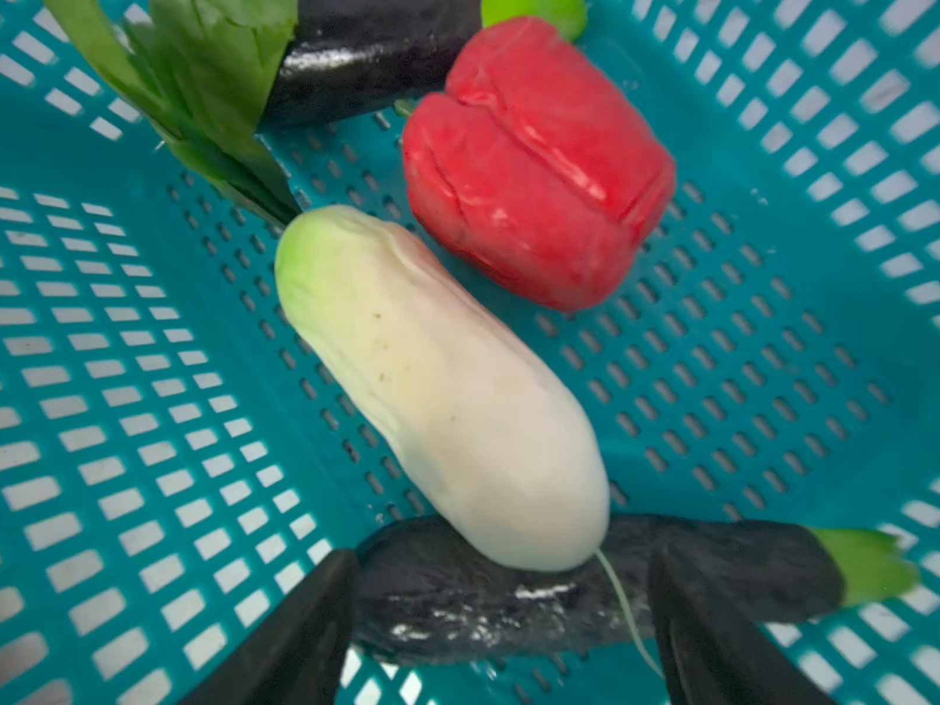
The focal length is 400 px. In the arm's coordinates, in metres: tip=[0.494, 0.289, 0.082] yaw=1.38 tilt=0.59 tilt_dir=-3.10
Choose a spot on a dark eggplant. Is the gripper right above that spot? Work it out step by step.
Dark eggplant: pixel (733, 568)
Going straight down, the gripper lands at: (500, 547)
Gap right in the image ≈ 0.063 m
Gap up in the image ≈ -0.006 m
Image right, in the arm's axes = (cos(yaw), sin(yaw)) = (cos(1.38), sin(1.38)) = (0.190, 0.982)
Image up, in the arm's axes = (-sin(yaw), cos(yaw)) = (-0.982, 0.190)
Move = gap right × image right + gap up × image up = 0.063 × (0.190, 0.982) + (-0.006) × (-0.982, 0.190) = (0.018, 0.061) m
Goal = tip + move = (0.494, 0.289) + (0.018, 0.061) = (0.512, 0.350) m
Distance to move = √(0.018² + 0.061²) = 0.064 m
Lined up (within 0.02 m)? 0.064 ≥ 0.02, so no
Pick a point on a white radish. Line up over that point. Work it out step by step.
White radish: pixel (430, 390)
Going straight down, the gripper lands at: (500, 547)
Gap right in the image ≈ -0.018 m
Gap up in the image ≈ 0.039 m
Image right, in the arm's axes = (cos(yaw), sin(yaw)) = (cos(1.38), sin(1.38)) = (0.190, 0.982)
Image up, in the arm's axes = (-sin(yaw), cos(yaw)) = (-0.982, 0.190)
Move = gap right × image right + gap up × image up = -0.018 × (0.190, 0.982) + 0.039 × (-0.982, 0.190) = (-0.042, -0.010) m
Goal = tip + move = (0.494, 0.289) + (-0.042, -0.010) = (0.452, 0.279) m
Distance to move = √((-0.042)² + (-0.010)²) = 0.043 m
Lined up before the move (within 0.02 m)? 0.043 ≥ 0.02, so no
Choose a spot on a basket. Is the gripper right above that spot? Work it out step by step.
Basket: pixel (123, 427)
Going straight down, the gripper lands at: (500, 547)
Gap right in the image ≈ -0.112 m
Gap up in the image ≈ 0.029 m
Image right, in the arm's axes = (cos(yaw), sin(yaw)) = (cos(1.38), sin(1.38)) = (0.190, 0.982)
Image up, in the arm's axes = (-sin(yaw), cos(yaw)) = (-0.982, 0.190)
Move = gap right × image right + gap up × image up = -0.112 × (0.190, 0.982) + 0.029 × (-0.982, 0.190) = (-0.050, -0.104) m
Goal = tip + move = (0.494, 0.289) + (-0.050, -0.104) = (0.444, 0.185) m
Distance to move = √((-0.050)² + (-0.104)²) = 0.115 m
Lined up (within 0.02 m)? 0.115 ≥ 0.02, so no
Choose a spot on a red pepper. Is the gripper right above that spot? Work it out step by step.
Red pepper: pixel (534, 164)
Going straight down, the gripper lands at: (500, 547)
Gap right in the image ≈ 0.011 m
Gap up in the image ≈ 0.092 m
Image right, in the arm's axes = (cos(yaw), sin(yaw)) = (cos(1.38), sin(1.38)) = (0.190, 0.982)
Image up, in the arm's axes = (-sin(yaw), cos(yaw)) = (-0.982, 0.190)
Move = gap right × image right + gap up × image up = 0.011 × (0.190, 0.982) + 0.092 × (-0.982, 0.190) = (-0.088, 0.028) m
Goal = tip + move = (0.494, 0.289) + (-0.088, 0.028) = (0.406, 0.317) m
Distance to move = √((-0.088)² + 0.028²) = 0.092 m
Lined up (within 0.02 m)? 0.092 ≥ 0.02, so no
